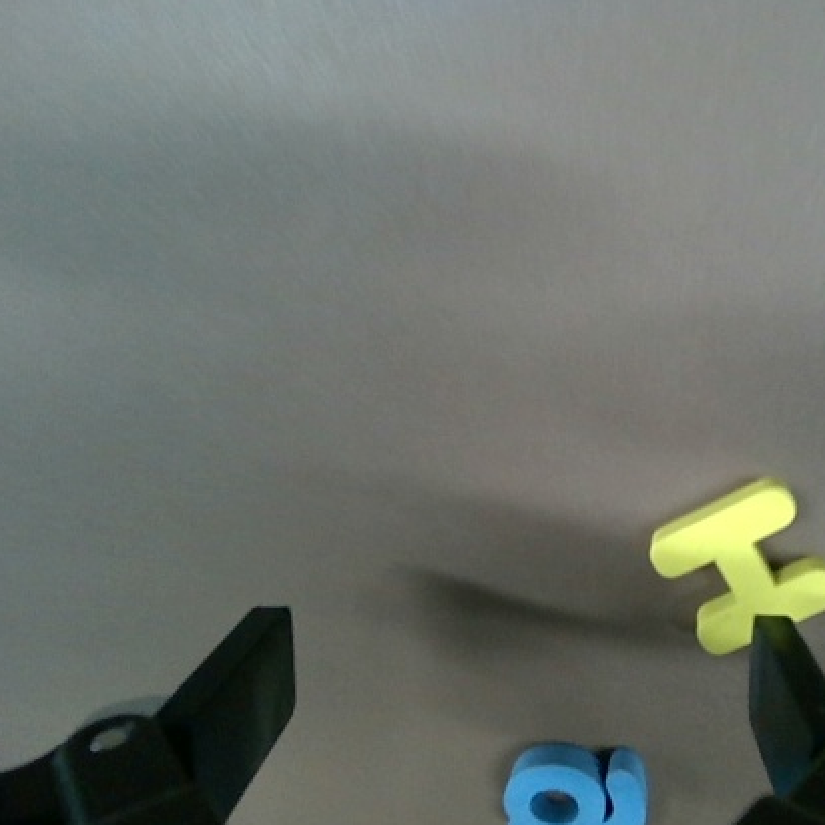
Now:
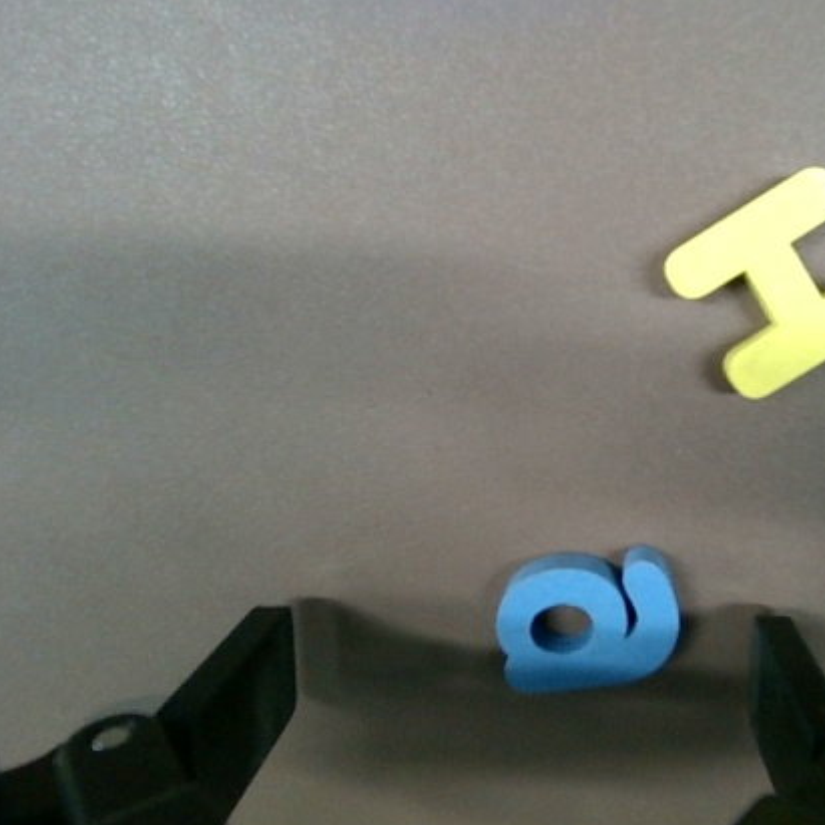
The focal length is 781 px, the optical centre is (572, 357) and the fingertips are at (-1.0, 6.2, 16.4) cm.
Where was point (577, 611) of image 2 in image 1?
[567, 796]
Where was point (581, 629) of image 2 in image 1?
[569, 808]
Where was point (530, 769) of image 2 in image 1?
out of view
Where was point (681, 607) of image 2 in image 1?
[649, 810]
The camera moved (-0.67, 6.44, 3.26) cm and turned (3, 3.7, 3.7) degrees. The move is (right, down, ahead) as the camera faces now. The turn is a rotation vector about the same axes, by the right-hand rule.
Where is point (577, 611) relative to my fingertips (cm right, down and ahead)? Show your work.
In image 1: (567, 796)
Lens distortion: small
Without the rotation = (567, 796) rotated by (-3, -3.7, -3.7) degrees = (546, 853)
Disparity in y = 853 - 611 = 242 px
Pixels from centre = 853 - 357 = 496 px
Depth = (focal length * move down - pixels from centre * move ahead) / disparity = (781 * 6.44 - 496 * 3.26) / 242 = (5029.64 - 1616.96) / 242 = 3412.68 / 242 = 14.1 cm
Right of the camera = (x - centre x) * depth / focal length = (577 - 572) * 14.1 / 781 = 0.1 cm
Down from the camera = (y - centre y) * depth / focal length = (611 - 357) * 14.1 / 781 = 4.6 cm
Offset = (right, down, depth) - fingertips = (0.1, 4.6, 14.1) - (-1.0, 6.2, 16.4) = (1.1, -1.6, -2.3) cm
Between the fingers? no
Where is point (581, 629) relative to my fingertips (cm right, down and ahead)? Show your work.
In image 1: (569, 808)
Lens distortion: small
Without the rotation = (569, 808) rotated by (-3, -3.7, -3.7) degrees = (549, 866)
Disparity in y = 866 - 629 = 237 px
Pixels from centre = 866 - 357 = 509 px
Depth = (focal length * move down - pixels from centre * move ahead) / disparity = (781 * 6.44 - 509 * 3.26) / 237 = (5029.64 - 1659.34) / 237 = 3370.3 / 237 = 14.2 cm
Right of the camera = (x - centre x) * depth / focal length = (581 - 572) * 14.2 / 781 = 0.2 cm
Down from the camera = (y - centre y) * depth / focal length = (629 - 357) * 14.2 / 781 = 4.9 cm
Offset = (right, down, depth) - fingertips = (0.2, 4.9, 14.2) - (-1.0, 6.2, 16.4) = (1.2, -1.3, -2.2) cm
Between the fingers? maybe
